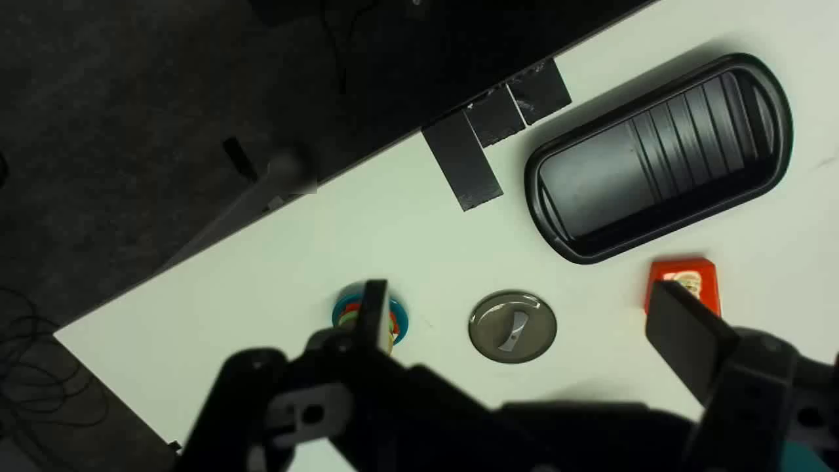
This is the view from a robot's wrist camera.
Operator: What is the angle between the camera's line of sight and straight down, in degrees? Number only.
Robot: 27
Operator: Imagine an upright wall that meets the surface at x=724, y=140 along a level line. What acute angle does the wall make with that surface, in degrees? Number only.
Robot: 89
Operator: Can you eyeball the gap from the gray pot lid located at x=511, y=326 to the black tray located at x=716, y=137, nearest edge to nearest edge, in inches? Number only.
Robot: 3.2
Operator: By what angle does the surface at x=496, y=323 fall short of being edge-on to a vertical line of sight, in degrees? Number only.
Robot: 88
